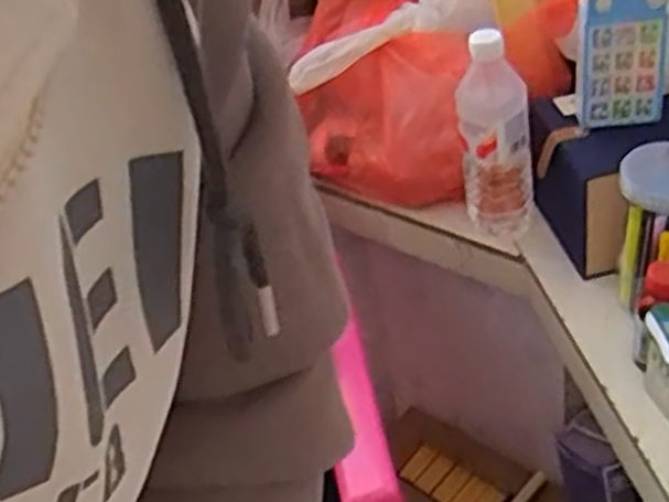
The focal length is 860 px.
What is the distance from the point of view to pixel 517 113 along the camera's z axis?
2.645 ft

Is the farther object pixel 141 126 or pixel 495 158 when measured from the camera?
pixel 495 158

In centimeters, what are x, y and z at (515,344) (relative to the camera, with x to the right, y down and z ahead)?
(23.8, 12.2, 110.2)

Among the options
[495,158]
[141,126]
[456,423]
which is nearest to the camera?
[141,126]

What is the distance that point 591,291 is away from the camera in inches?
31.98

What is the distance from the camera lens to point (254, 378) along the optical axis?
0.324m

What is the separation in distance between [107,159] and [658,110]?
66.3 centimetres

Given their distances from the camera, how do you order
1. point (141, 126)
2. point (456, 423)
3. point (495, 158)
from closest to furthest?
1. point (141, 126)
2. point (495, 158)
3. point (456, 423)

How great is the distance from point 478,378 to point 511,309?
0.146 metres

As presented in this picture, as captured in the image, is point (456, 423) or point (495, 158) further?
point (456, 423)

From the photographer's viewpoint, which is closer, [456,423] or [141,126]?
[141,126]

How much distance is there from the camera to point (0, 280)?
7.66 inches

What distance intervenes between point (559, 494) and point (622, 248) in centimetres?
53.0

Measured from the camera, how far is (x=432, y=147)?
2.936ft

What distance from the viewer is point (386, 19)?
3.062 ft

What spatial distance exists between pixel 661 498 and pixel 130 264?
53.0cm

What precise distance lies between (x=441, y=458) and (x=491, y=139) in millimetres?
612

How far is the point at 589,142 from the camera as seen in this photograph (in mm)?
778

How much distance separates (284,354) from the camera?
1.066 feet

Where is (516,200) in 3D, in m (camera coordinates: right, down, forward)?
(0.191, -0.053, 0.878)

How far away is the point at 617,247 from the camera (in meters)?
0.757

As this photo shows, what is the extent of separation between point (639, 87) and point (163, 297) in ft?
2.028

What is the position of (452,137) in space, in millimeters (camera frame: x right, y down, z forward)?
(122, -117, 870)
